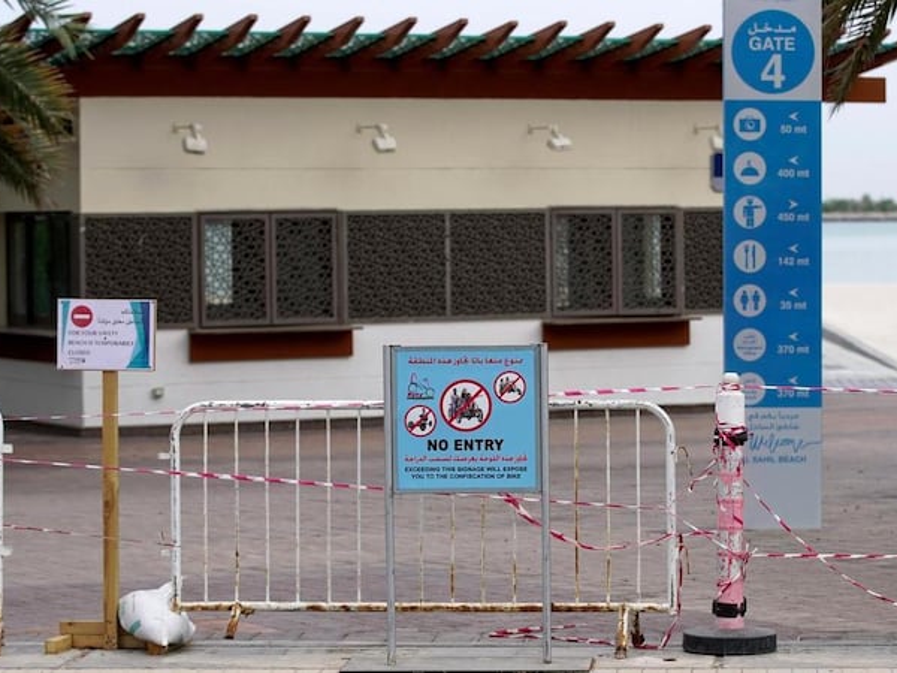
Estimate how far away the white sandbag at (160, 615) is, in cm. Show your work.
Endpoints: (119, 624), (194, 624)
Real size ~ 33.8 cm
Apparent size = 194 - 119 = 75 px
Focal length ~ 2250 px
Distance = focal length * real size / apparent size = 2250 * 33.8 / 75 = 1014.0 cm
